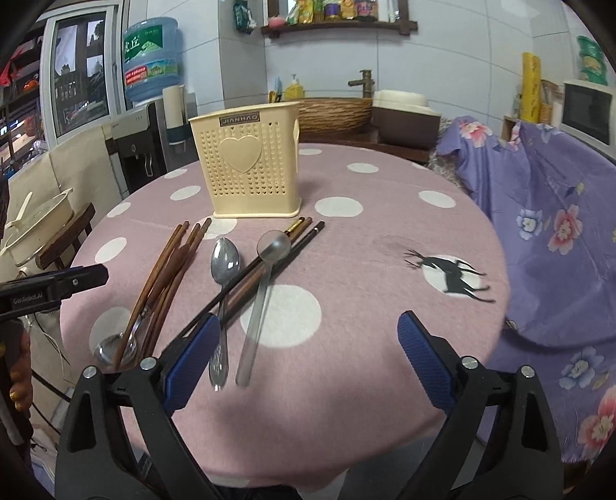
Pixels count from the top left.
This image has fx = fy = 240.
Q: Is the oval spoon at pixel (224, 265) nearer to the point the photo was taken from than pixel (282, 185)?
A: Yes
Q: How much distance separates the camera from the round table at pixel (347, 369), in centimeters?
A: Roughly 15.5 cm from the viewpoint.
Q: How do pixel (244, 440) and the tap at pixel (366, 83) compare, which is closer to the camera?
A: pixel (244, 440)
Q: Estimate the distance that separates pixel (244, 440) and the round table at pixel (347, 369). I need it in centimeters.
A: Around 9.0 cm, point to point.
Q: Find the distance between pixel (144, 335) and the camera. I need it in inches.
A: About 6.8 in.
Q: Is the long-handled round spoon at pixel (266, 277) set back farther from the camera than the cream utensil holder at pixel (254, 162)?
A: No
